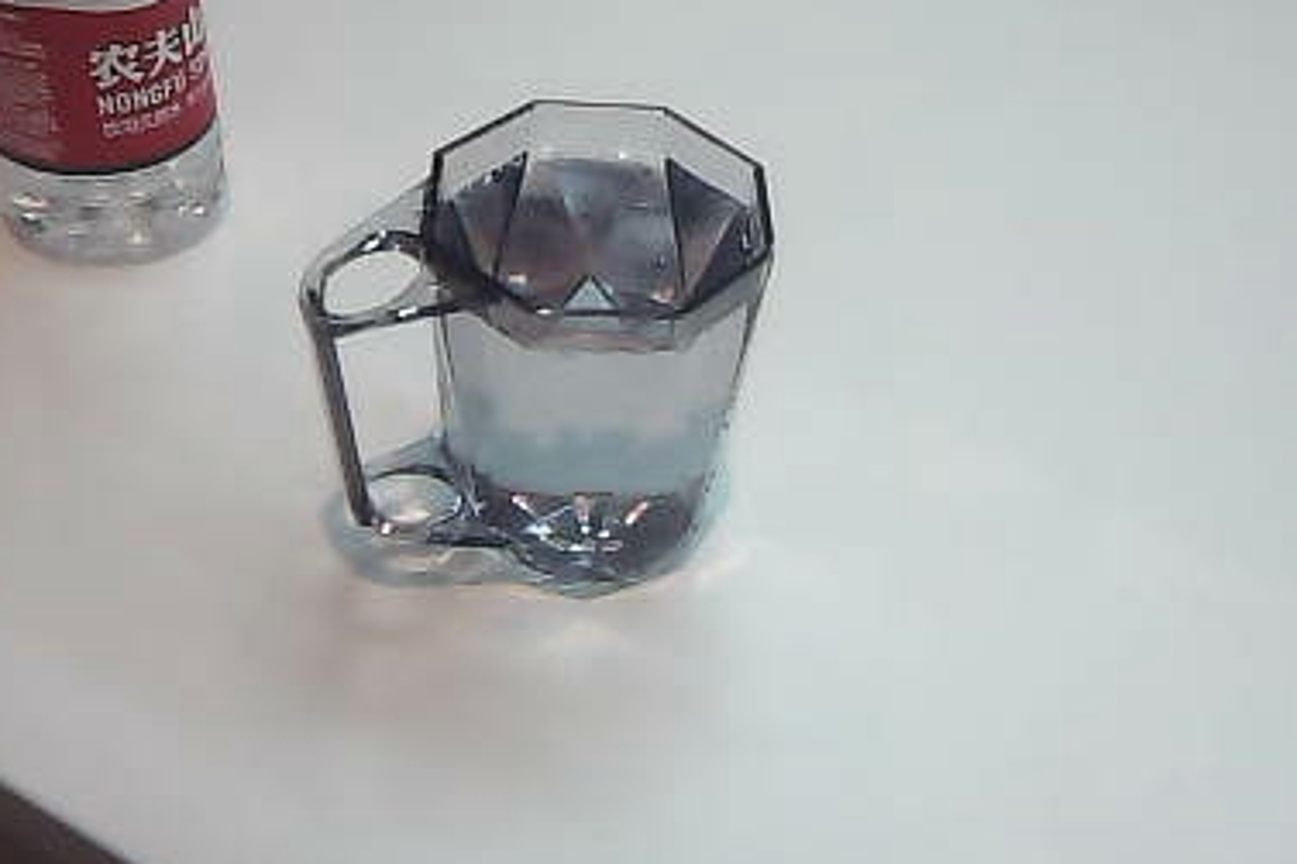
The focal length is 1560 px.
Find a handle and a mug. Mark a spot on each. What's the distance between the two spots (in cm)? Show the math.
Handle: at (397, 232), depth: about 34.4 cm
Mug: at (586, 242), depth: about 38.8 cm
Offset across the image: about 3.7 cm
Depth offset = 38.8 - 34.4 = 4.4 cm
Straight-line distance = sqrt(offset across the image^2 + depth offset^2) = sqrt(3.7^2 + 4.4^2) = 5.7 cm
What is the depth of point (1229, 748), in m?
0.392
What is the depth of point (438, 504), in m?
0.417
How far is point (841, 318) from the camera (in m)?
0.494
